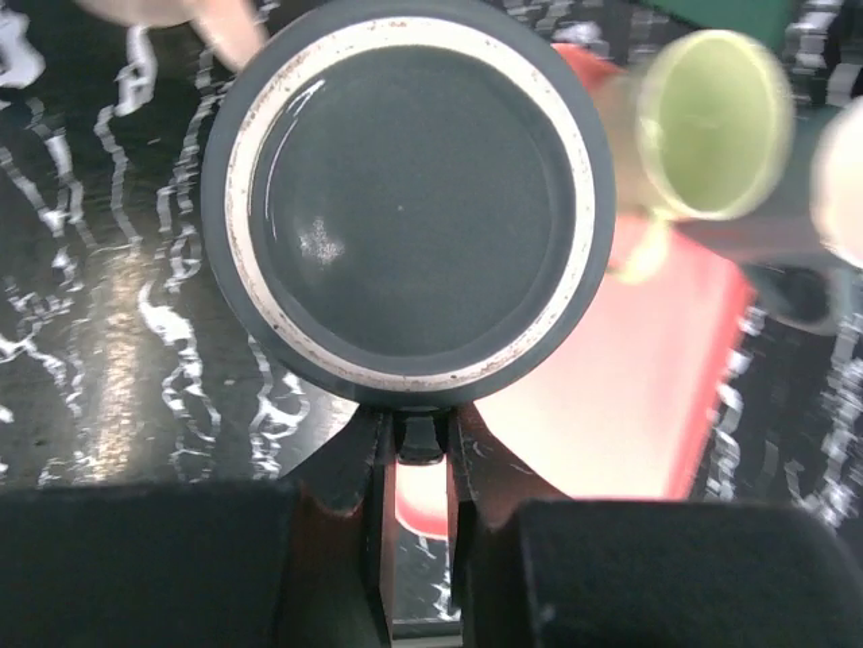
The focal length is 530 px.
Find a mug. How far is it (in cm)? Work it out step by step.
Location: (699, 120)
Opposite edges: (632, 72), (727, 219)
Size in the image = √((727 − 632)² + (219 − 72)²) = 175 px
Physical size ≈ 8.8 cm
Distance = focal length × physical size ÷ size in the image = 530 × 8.8 ÷ 175 = 26.7 cm
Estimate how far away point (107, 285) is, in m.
0.26
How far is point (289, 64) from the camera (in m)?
0.09
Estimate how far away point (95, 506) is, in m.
0.03
